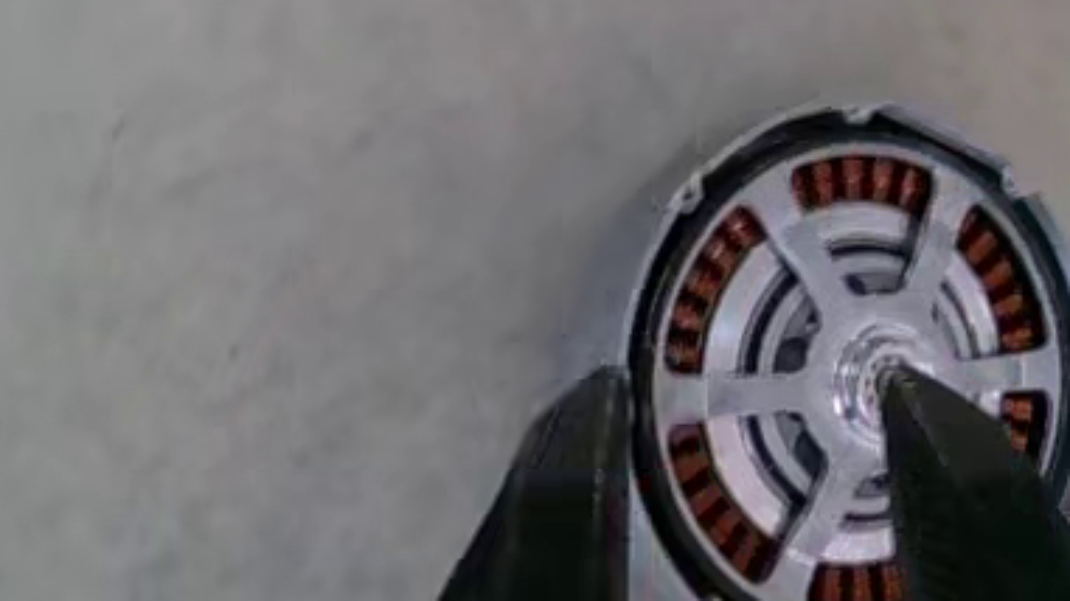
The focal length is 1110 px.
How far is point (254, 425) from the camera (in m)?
0.160
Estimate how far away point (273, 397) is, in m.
0.161
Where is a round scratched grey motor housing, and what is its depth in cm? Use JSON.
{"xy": [849, 245], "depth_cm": 17.4}
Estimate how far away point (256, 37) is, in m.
0.165
